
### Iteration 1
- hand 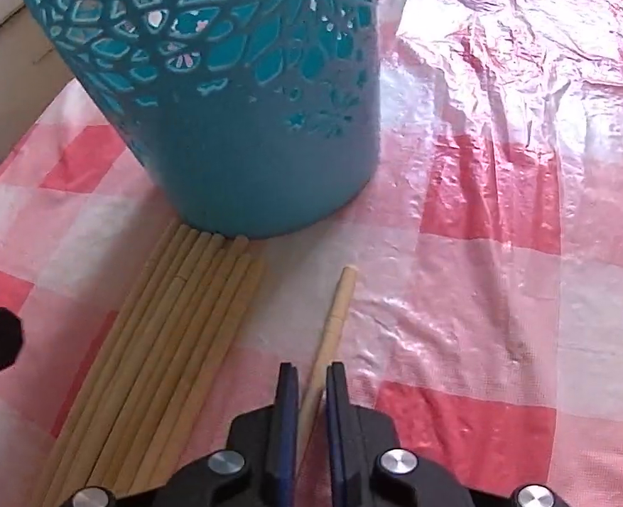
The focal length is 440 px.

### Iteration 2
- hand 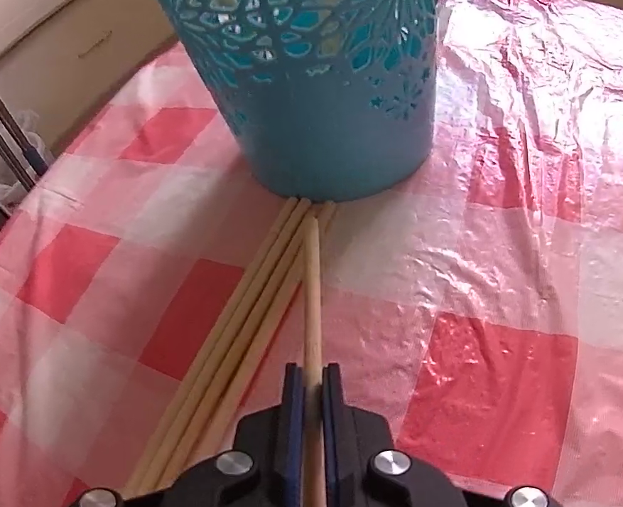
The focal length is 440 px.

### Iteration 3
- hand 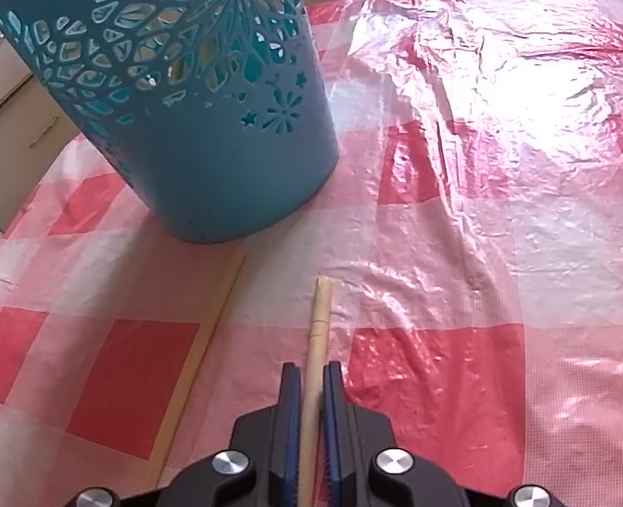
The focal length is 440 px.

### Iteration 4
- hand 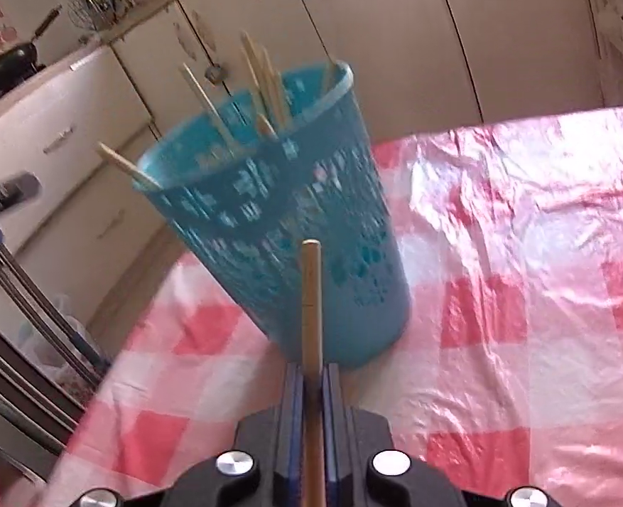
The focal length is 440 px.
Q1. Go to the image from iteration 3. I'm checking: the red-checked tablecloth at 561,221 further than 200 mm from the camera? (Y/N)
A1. N

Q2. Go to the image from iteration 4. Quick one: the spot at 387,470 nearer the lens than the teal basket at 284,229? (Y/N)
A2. Y

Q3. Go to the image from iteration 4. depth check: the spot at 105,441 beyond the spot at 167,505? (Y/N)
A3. Y

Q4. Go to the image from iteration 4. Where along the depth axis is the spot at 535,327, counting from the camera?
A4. 230 mm

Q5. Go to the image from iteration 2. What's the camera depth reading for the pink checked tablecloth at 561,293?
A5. 147 mm

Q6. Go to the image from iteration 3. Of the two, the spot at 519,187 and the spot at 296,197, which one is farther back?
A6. The spot at 296,197

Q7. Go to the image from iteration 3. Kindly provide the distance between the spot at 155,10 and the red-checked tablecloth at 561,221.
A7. 153 mm

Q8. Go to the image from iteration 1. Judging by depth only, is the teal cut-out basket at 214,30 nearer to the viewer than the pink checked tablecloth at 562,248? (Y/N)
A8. Y

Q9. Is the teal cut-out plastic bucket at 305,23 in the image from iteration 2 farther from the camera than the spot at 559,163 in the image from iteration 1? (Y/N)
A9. N

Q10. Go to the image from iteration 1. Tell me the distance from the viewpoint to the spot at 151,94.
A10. 109 mm

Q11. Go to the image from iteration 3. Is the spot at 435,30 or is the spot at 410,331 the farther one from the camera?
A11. The spot at 435,30

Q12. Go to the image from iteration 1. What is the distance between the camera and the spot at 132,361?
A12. 145 mm

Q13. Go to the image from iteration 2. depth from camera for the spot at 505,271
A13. 160 mm

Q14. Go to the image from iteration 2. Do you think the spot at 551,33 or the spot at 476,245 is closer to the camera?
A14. The spot at 476,245

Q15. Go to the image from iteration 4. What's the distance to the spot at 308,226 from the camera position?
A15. 200 mm

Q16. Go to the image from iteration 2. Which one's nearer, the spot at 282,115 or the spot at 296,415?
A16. The spot at 296,415

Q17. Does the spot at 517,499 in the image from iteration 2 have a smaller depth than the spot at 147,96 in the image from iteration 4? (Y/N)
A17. Y

